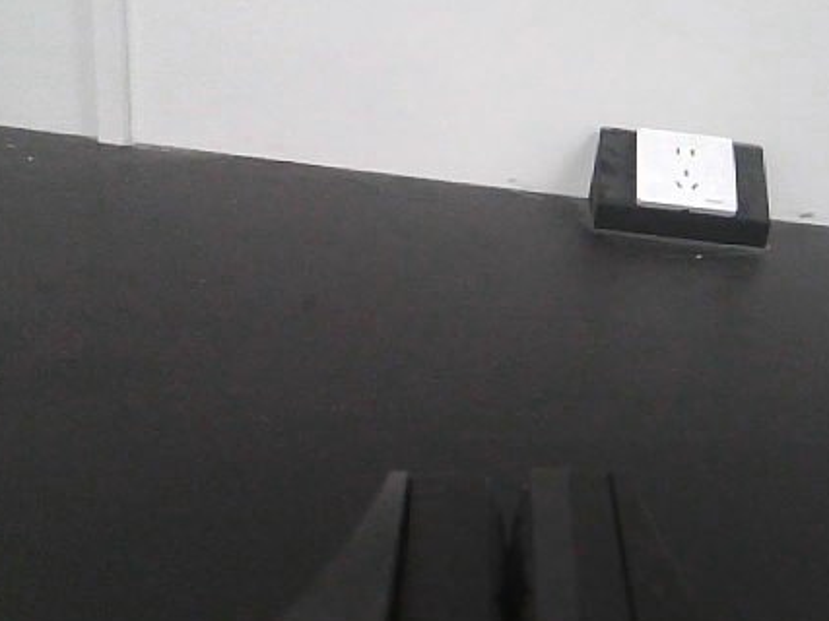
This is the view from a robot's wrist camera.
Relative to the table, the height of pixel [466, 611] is 18.7 centimetres.
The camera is 25.0 centimetres above the table.
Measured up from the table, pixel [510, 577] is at 18.6 centimetres.
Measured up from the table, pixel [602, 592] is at 18.9 centimetres.
